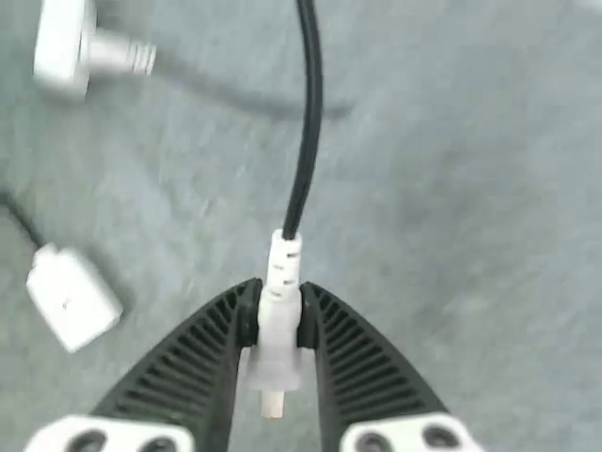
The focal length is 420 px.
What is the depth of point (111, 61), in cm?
24.6
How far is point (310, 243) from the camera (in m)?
0.288
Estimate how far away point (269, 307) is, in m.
0.118
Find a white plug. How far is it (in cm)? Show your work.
Pixel: (76, 301)
Endpoints: (38, 251), (99, 335)
Span in pixels = √((99 − 38)² + (335 − 251)²) = 104 px
True span ≈ 6.0 cm
Depth = focal length × true span ÷ span in pixels = 420 × 6.0 ÷ 104 = 24.2 cm
